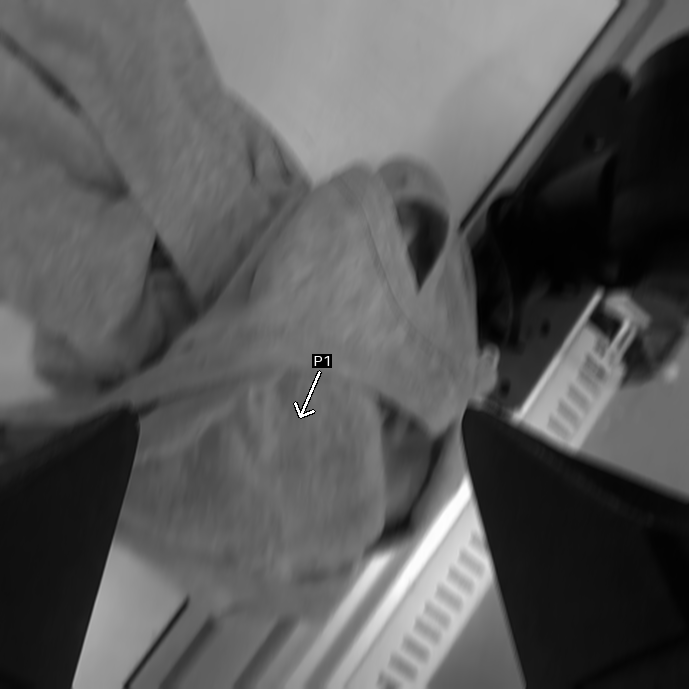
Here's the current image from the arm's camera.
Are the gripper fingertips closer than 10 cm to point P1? yes
